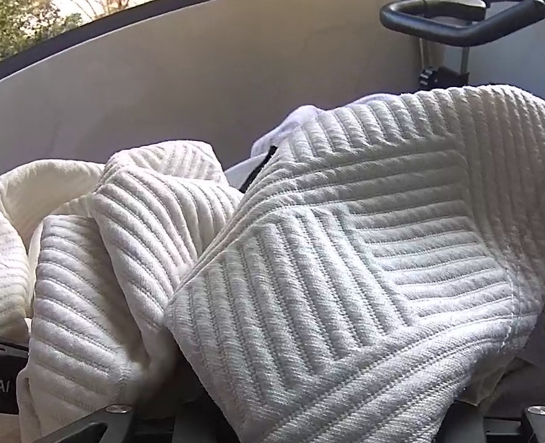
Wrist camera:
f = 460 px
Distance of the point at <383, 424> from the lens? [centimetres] Its depth is about 7.0 centimetres.
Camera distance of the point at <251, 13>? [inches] 43.8 inches or so.
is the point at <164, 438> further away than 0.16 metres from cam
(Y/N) N
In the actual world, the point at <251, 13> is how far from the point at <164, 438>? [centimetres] Best guess: 118.6 centimetres.
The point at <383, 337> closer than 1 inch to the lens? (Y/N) N
